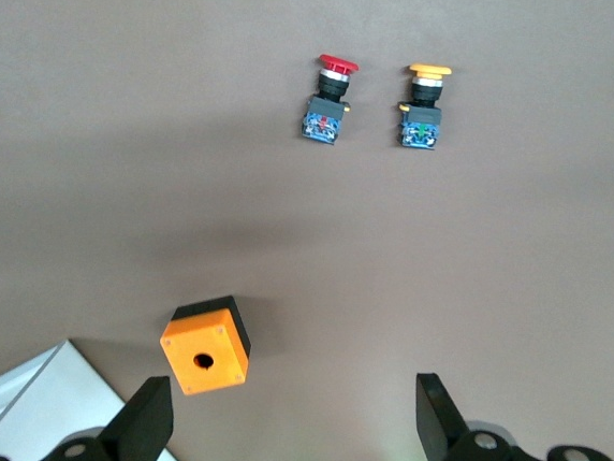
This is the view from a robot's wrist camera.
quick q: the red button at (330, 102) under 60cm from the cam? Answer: yes
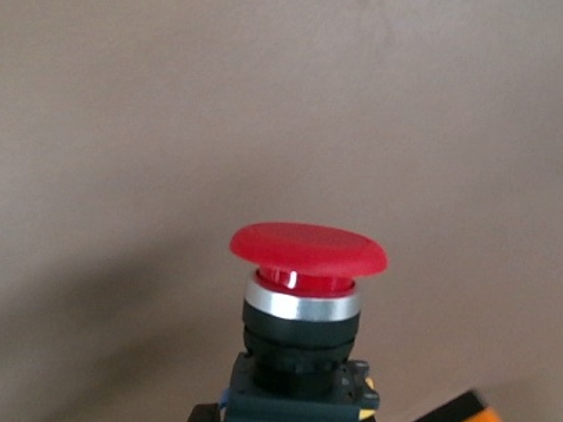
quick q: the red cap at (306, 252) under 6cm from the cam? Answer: no
